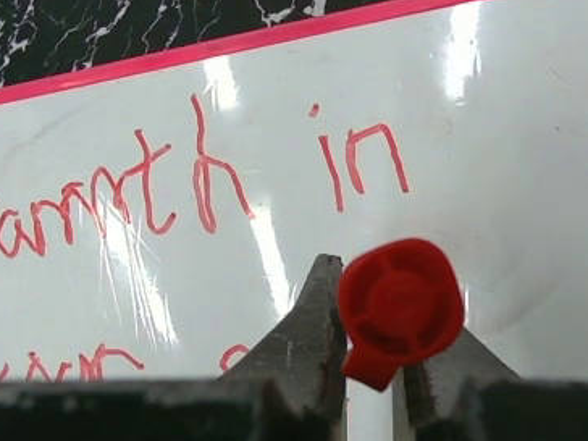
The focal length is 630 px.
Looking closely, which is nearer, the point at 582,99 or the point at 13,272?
the point at 582,99

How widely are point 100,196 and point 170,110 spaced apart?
4.4cm

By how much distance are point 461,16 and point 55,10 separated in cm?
49.1

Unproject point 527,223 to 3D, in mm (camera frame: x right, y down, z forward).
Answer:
(77, 1, 200)

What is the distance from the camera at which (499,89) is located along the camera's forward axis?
19.6 centimetres

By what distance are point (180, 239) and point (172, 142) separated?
0.118ft

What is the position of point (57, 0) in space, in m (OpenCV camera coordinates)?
(-0.212, -0.199, 0.597)

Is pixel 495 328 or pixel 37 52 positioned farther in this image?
pixel 37 52

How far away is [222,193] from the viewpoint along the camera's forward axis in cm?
23.5

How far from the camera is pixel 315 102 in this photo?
217 millimetres

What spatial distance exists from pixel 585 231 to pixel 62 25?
0.514 metres

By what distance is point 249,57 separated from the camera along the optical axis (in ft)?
0.730

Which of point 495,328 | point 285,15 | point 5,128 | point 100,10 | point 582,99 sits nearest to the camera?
point 582,99

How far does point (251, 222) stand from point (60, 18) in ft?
1.429

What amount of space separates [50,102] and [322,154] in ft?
0.354

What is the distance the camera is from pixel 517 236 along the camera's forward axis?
7.95 inches

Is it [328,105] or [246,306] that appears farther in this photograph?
[246,306]

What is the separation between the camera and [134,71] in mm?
237

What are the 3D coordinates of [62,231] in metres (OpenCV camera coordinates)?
(-0.089, 0.004, 0.260)

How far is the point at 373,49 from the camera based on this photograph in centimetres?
20.8

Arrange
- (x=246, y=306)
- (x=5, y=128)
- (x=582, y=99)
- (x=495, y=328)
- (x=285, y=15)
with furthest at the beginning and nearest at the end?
1. (x=285, y=15)
2. (x=5, y=128)
3. (x=246, y=306)
4. (x=495, y=328)
5. (x=582, y=99)

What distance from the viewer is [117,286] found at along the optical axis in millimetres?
256

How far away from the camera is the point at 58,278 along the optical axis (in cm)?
26.4
